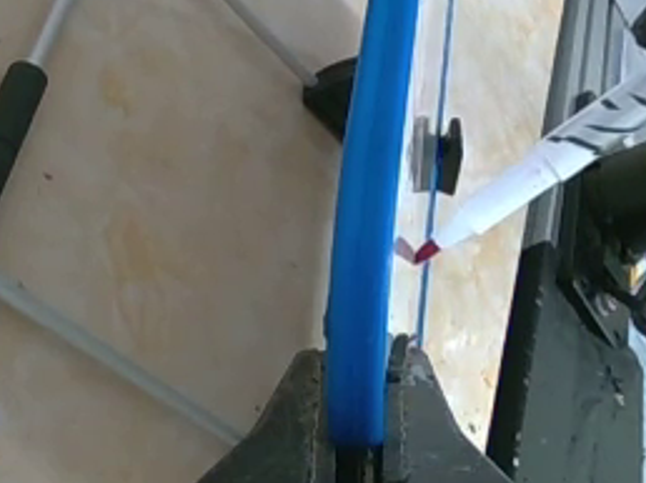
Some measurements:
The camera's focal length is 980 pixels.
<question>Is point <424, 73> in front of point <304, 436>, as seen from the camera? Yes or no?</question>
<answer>No.</answer>
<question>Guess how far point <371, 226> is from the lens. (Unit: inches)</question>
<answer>About 3.8 inches.</answer>
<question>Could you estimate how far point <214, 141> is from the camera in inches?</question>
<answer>About 12.3 inches.</answer>
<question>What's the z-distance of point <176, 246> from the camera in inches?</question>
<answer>About 11.1 inches.</answer>
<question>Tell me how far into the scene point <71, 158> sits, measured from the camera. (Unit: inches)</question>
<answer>About 10.2 inches.</answer>
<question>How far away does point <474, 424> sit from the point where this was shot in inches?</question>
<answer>About 15.7 inches.</answer>
